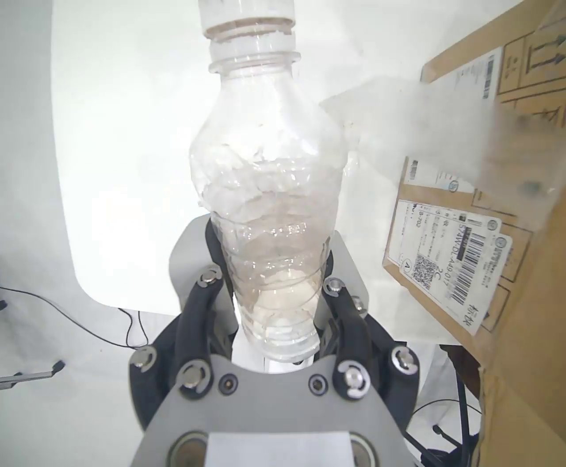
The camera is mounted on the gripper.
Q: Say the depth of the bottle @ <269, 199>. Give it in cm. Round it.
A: 8 centimetres
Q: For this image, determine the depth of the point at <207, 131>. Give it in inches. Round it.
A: 3 inches
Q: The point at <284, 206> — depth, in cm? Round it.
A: 8 centimetres
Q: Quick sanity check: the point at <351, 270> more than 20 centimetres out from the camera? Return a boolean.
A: false
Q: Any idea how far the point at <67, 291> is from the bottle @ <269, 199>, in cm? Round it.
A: 143 centimetres
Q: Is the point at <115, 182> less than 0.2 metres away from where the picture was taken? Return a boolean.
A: false
